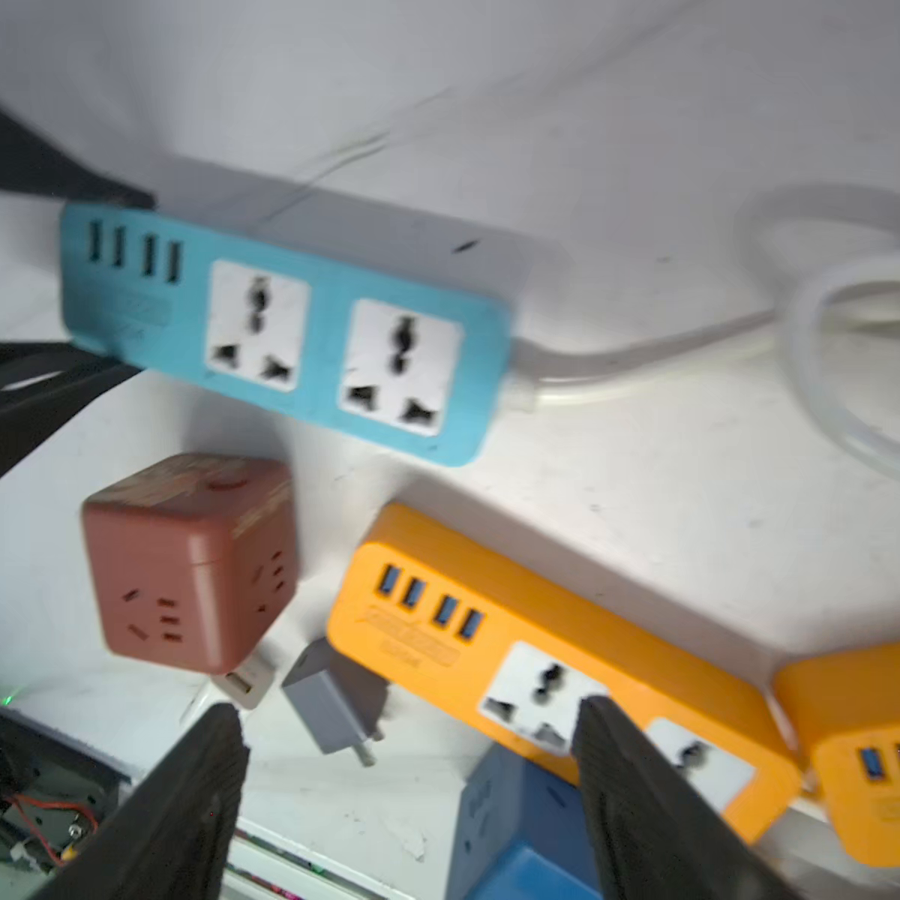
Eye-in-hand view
Distance from the fingertips to the brown cube at <184, 562>: 10 centimetres.
